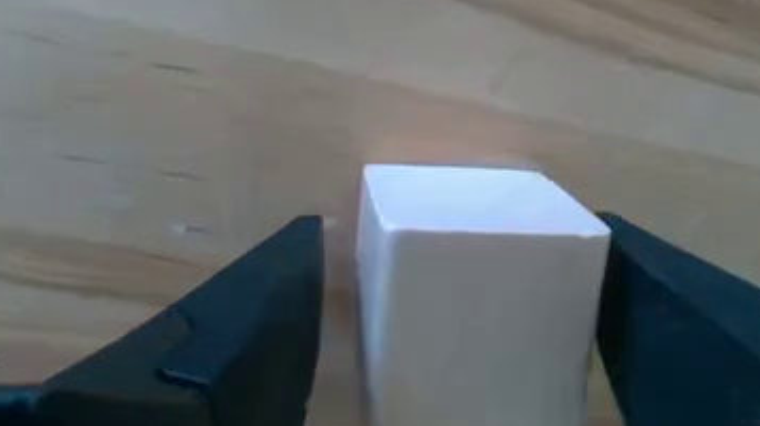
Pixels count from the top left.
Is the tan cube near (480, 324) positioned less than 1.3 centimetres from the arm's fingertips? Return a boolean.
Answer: false
